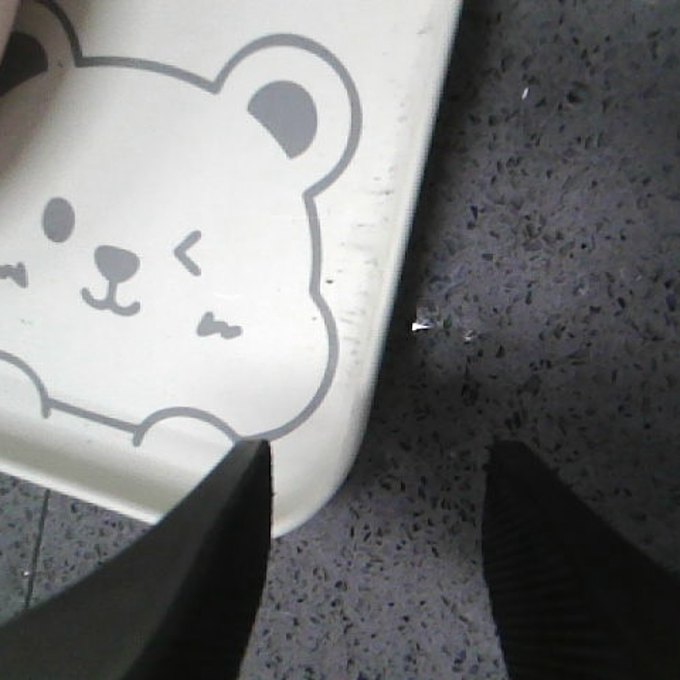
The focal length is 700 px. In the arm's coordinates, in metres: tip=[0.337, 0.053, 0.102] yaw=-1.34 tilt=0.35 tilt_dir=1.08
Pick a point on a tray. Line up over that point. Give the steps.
Tray: at (173, 201)
Going straight down, the gripper lands at: (427, 429)
Error right in the image ≈ -0.061 m
Error up in the image ≈ 0.049 m
Image right, in the arm's axes = (cos(yaw), sin(yaw)) = (cos(-1.34), sin(-1.34)) = (0.229, -0.973)
Image up, in the arm's axes = (-sin(yaw), cos(yaw)) = (0.973, 0.229)
Move = error right × image right + error up × image up = -0.061 × (0.229, -0.973) + 0.049 × (0.973, 0.229) = (0.034, 0.071) m
Target = tip + move = (0.337, 0.053) + (0.034, 0.071) = (0.371, 0.124) m
Distance to move = √(0.034² + 0.071²) = 0.079 m
Lined up already (within 0.02 m)? 0.079 ≥ 0.02, so no
